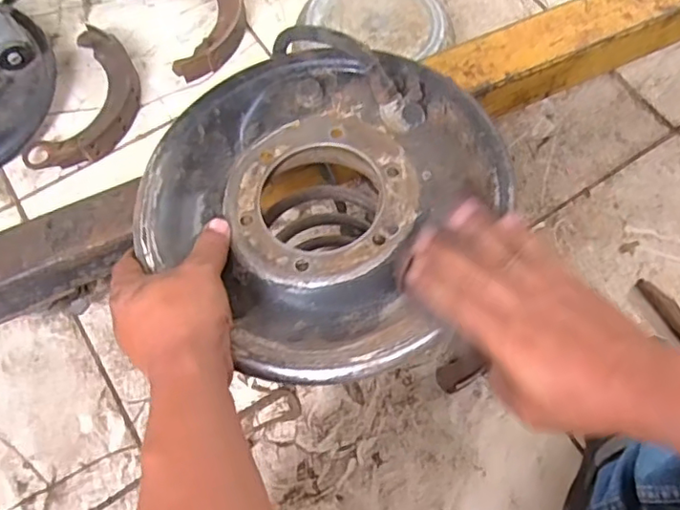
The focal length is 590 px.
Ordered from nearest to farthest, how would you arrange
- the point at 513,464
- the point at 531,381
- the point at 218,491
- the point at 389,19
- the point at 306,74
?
the point at 218,491 → the point at 531,381 → the point at 306,74 → the point at 513,464 → the point at 389,19

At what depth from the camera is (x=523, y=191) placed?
787 mm

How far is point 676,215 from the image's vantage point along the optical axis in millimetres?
775

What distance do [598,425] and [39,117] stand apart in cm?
76.9

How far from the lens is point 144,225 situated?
42.9 centimetres

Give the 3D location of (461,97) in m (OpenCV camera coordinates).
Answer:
(0.092, -0.119, 0.450)

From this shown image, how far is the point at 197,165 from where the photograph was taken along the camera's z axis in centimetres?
47.1

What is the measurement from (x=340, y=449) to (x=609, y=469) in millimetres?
274

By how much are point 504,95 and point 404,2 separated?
185 millimetres

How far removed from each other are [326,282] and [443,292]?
83 millimetres

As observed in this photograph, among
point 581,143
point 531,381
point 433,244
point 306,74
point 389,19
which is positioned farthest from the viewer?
point 581,143

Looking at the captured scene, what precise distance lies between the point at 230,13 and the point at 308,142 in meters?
0.495

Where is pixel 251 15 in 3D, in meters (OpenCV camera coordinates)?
(-0.133, -0.359, 0.891)

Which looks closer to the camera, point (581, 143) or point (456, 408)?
point (456, 408)

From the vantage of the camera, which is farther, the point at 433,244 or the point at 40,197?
the point at 40,197

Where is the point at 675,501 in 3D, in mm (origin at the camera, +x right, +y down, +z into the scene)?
(260, 191, 460)

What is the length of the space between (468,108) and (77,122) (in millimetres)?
595

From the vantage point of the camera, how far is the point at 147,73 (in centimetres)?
85.1

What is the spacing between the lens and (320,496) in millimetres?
640

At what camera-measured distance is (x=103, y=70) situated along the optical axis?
85.1 centimetres

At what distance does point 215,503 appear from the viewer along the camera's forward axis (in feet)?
0.871

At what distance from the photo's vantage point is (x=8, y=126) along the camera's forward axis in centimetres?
78.0

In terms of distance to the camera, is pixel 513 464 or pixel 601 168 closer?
pixel 513 464
